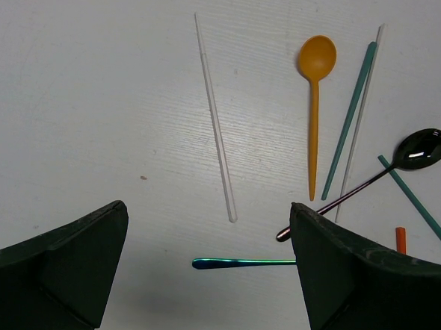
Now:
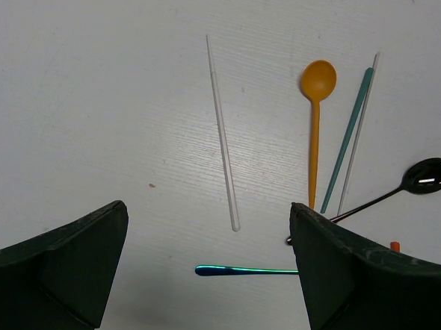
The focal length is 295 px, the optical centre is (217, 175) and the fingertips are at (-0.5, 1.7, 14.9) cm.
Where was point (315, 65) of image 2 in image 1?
[313, 41]
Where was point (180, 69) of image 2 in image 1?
[168, 52]
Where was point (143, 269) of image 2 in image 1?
[139, 264]
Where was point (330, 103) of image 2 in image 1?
[329, 82]
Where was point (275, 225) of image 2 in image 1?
[273, 214]
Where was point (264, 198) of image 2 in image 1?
[261, 186]
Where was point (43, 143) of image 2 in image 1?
[28, 138]
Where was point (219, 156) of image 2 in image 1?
[213, 144]
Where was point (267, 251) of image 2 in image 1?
[266, 242]
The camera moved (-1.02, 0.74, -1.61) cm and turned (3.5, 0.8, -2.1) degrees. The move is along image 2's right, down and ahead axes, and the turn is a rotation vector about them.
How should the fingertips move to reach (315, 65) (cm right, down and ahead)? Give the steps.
In image 1: (313, 41)
Lens distortion: small
Without the rotation = (313, 41) rotated by (-3.5, -0.8, 2.1) degrees = (311, 66)
Parallax in x = 311 − 315 = -4 px, too small to triangulate
Depth ≈ 33.9 cm
Right of the camera ≈ 11.4 cm
Down from the camera ≈ -12.8 cm
Offset = (right, down, depth) − fingertips = (11.4, -12.8, 33.9) − (-0.5, 1.7, 14.9) = (11.9, -14.5, 19.0) cm
Is that point where the fingertips would close? no
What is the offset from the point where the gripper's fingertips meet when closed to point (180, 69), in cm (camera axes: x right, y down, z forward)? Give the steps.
In image 1: (168, 52)
Lens distortion: small
Without the rotation = (168, 52) rotated by (-3.5, -0.8, 2.1) degrees = (169, 71)
Parallax in x = 169 − 180 = -11 px
Pixels from centre = 169 − 217 = -48 px
Depth = (focal length × move right − pixels from centre × move ahead) ÷ parallax = (295 × (-1.02) − (-48) × (-1.61)) ÷ (-11) = (-300.9 − 77.28) ÷ (-11) = -378.18 ÷ (-11) = 34.4 cm
Right of the camera = (x − centre x) × depth ÷ focal length = (180 − 217) × 34.4 ÷ 295 = -4.3 cm
Down from the camera = (y − centre y) × depth ÷ focal length = (69 − 175) × 34.4 ÷ 295 = -12.4 cm
Offset = (right, down, depth) − fingertips = (-4.3, -12.4, 34.4) − (-0.5, 1.7, 14.9) = (-3.8, -14.1, 19.5) cm
Is that point where the fingertips would close? no
